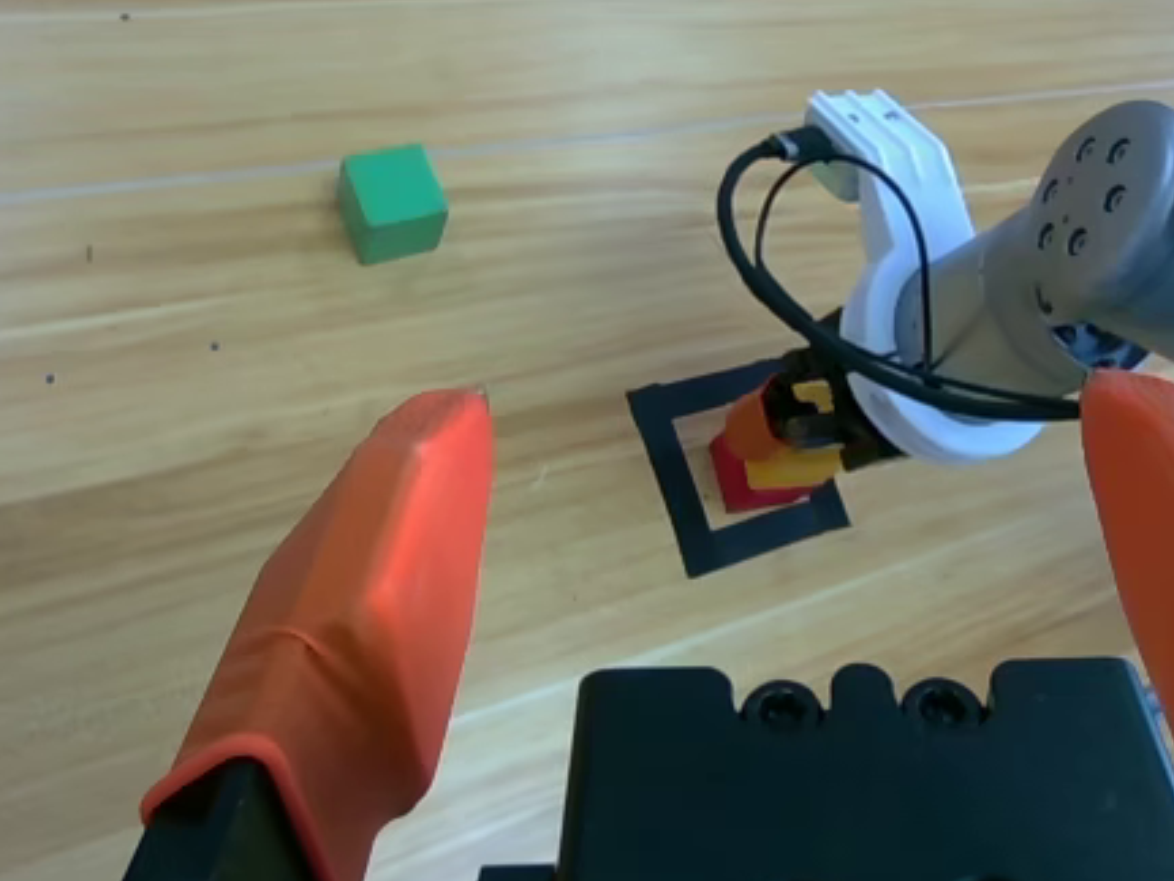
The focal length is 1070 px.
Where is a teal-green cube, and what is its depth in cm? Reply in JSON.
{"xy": [389, 194], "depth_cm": 51.1}
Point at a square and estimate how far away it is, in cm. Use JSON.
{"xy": [710, 547], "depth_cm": 55.0}
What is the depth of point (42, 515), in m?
0.440
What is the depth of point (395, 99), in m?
0.577
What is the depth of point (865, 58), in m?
0.729
